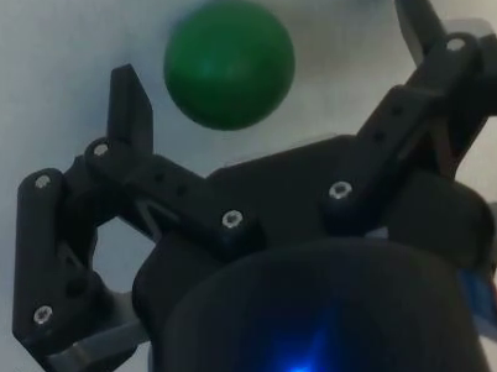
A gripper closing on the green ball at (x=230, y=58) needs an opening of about 4.2 centimetres.
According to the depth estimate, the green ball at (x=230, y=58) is 23.1 centimetres from the camera.
